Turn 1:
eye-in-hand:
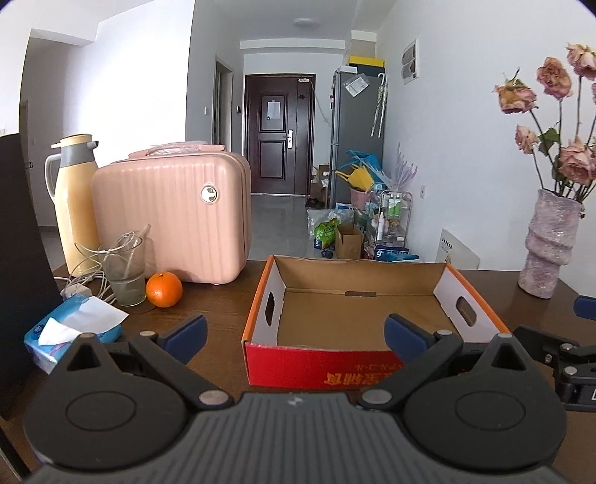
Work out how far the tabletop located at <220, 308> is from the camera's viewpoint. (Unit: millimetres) 439 mm from the camera.
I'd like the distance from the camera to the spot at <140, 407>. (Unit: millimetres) I'd say 49 mm.
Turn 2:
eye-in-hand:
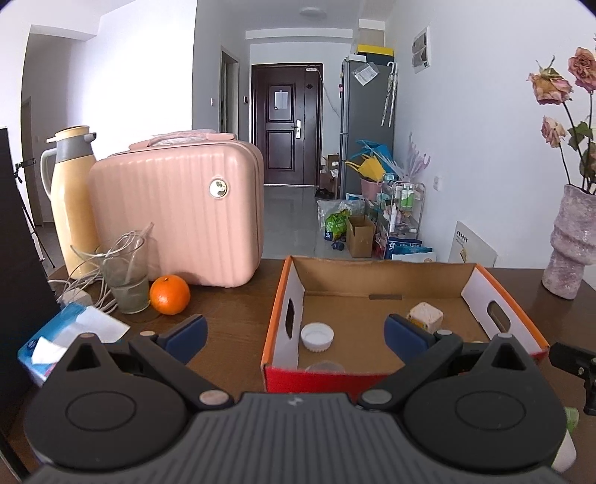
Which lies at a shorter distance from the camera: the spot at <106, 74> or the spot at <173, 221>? Going with the spot at <173, 221>.
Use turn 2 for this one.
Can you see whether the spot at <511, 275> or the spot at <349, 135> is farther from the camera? the spot at <349, 135>
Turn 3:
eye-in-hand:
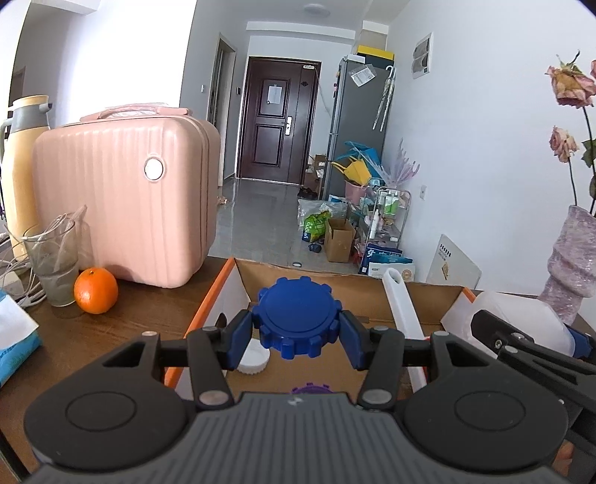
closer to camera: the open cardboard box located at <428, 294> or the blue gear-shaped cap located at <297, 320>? The blue gear-shaped cap is nearer.
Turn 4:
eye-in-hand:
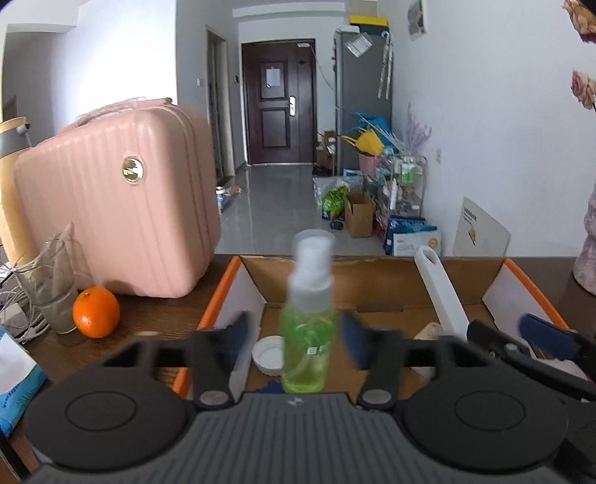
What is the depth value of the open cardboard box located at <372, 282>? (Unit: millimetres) It's roughly 300 mm from the lens.
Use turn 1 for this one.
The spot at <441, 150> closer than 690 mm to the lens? no
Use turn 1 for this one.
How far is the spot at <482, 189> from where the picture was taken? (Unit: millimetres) Roughly 1058 mm from the viewpoint.
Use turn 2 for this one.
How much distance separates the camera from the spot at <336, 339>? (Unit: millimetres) 358 mm, roughly.
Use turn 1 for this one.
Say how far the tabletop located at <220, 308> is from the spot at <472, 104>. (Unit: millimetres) Just about 1426 mm.
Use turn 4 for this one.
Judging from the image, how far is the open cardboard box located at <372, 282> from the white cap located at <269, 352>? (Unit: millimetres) They're about 136 mm apart.
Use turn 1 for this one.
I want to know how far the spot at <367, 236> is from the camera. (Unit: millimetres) 2255 mm or so.
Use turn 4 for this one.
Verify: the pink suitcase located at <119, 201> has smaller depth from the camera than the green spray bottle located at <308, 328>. no
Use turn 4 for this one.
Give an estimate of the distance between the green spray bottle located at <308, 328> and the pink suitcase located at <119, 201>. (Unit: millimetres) I get 251 mm.
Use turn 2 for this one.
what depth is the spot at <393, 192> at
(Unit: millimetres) I'd say 1876 mm.
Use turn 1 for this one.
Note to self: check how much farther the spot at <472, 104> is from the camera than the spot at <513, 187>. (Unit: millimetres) Just about 228 mm.
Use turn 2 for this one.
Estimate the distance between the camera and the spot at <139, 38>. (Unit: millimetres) 1910 mm from the camera.
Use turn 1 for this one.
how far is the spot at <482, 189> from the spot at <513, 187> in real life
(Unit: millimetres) Estimated: 243 mm.
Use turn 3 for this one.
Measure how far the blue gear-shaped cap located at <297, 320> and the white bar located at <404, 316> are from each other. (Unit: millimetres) About 186 mm apart.
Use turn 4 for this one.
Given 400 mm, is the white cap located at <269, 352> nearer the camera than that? yes
